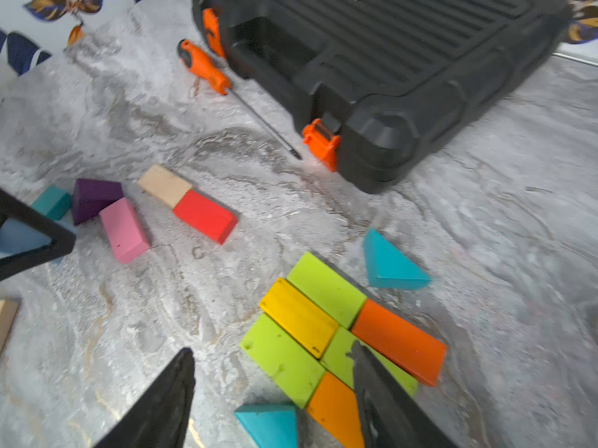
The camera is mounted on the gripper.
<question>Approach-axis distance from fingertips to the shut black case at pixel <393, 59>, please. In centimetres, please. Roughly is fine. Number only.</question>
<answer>20</answer>
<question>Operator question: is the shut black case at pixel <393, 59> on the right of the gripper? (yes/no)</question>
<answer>yes</answer>
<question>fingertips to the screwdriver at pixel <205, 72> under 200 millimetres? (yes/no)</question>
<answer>no</answer>
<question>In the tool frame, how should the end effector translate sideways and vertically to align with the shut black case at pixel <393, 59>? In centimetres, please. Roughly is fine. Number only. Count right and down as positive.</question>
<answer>[11, -11]</answer>
